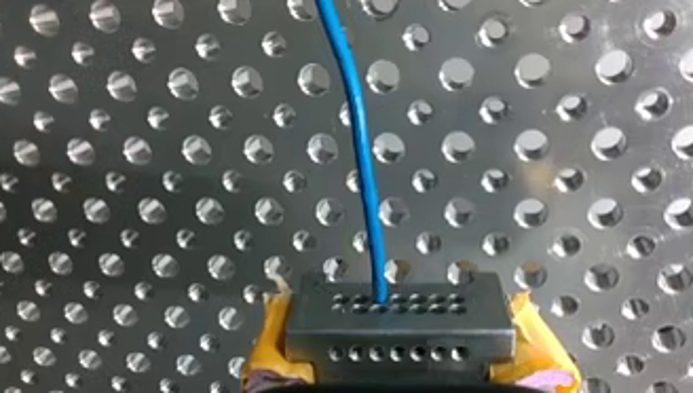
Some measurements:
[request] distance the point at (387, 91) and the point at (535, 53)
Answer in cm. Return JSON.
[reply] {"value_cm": 4.1}
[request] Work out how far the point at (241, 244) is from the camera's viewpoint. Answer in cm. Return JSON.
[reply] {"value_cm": 21.0}
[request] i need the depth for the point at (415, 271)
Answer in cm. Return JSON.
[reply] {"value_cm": 19.6}
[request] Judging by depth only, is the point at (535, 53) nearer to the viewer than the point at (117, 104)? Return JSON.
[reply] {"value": true}
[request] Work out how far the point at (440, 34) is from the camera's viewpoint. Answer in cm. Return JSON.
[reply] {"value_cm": 16.9}
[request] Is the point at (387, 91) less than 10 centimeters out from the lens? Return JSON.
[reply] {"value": false}
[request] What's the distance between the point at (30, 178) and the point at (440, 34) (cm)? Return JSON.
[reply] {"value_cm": 14.3}
